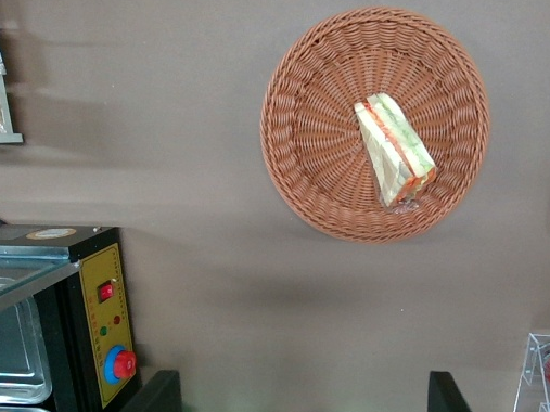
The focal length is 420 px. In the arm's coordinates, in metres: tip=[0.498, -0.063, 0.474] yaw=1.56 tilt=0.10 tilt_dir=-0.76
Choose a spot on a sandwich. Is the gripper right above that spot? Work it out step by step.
Sandwich: at (395, 152)
Where the gripper would land: (350, 204)
Error right in the image ≈ 0.055 m
Error up in the image ≈ 0.076 m
Image right, in the arm's axes = (cos(yaw), sin(yaw)) = (cos(1.56), sin(1.56)) = (0.011, 1.000)
Image up, in the arm's axes = (-sin(yaw), cos(yaw)) = (-1.000, 0.011)
Move = error right × image right + error up × image up = 0.055 × (0.011, 1.000) + 0.076 × (-1.000, 0.011) = (-0.075, 0.056) m
New position = tip + move = (0.498, -0.063) + (-0.075, 0.056) = (0.423, -0.007) m
Length of the move = √((-0.075)² + 0.056²) = 0.094 m
Lined up (within 0.02 m)? 0.094 ≥ 0.02, so no
